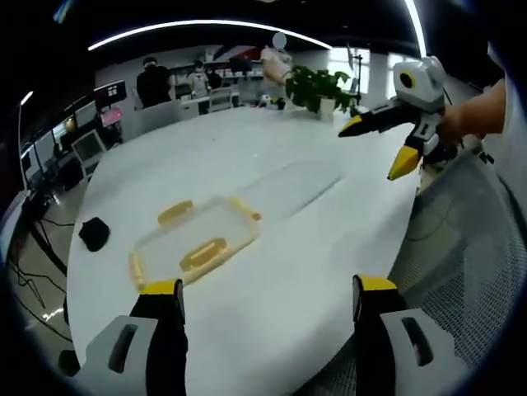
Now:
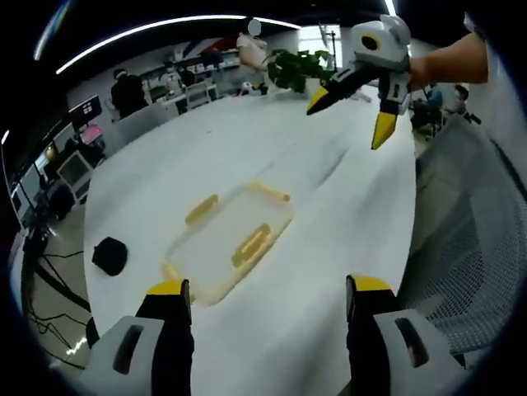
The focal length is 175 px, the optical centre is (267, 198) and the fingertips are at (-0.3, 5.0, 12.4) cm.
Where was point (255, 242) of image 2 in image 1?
[207, 252]
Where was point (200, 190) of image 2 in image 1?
[189, 191]
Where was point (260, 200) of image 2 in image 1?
[232, 214]
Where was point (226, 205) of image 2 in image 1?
[201, 213]
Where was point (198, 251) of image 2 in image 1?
[163, 249]
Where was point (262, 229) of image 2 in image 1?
[216, 241]
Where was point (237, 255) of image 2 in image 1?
[186, 260]
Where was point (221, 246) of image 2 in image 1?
[181, 249]
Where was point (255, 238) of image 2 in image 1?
[207, 248]
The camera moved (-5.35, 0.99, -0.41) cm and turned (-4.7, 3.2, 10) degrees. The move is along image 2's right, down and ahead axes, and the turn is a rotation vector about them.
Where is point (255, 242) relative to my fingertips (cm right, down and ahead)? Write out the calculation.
Same point in image 1: (207, 252)
Lens distortion: too large to triangulate
Estimated depth ~ 18.2 cm
Right of the camera = (x - centre x) * depth / focal length = (255 - 267) * 18.2 / 175 = -1.2 cm
Down from the camera = (y - centre y) * depth / focal length = (242 - 198) * 18.2 / 175 = 4.6 cm
From the fingertips = (right, down, depth) - fingertips = (-1.2, 4.6, 18.2) - (-0.3, 5.0, 12.4) = (-0.9, -0.4, 5.8) cm
Between the fingers? no
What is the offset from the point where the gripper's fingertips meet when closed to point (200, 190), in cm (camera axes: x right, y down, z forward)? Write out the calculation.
Same point in image 1: (189, 191)
Lens distortion: too large to triangulate
Estimated depth ~ 30.9 cm
Right of the camera ~ -12.6 cm
Down from the camera ~ -1.6 cm
From the fingertips = (right, down, depth) - fingertips = (-12.6, -1.6, 30.9) - (-0.3, 5.0, 12.4) = (-12.3, -6.6, 18.5) cm
Between the fingers? no
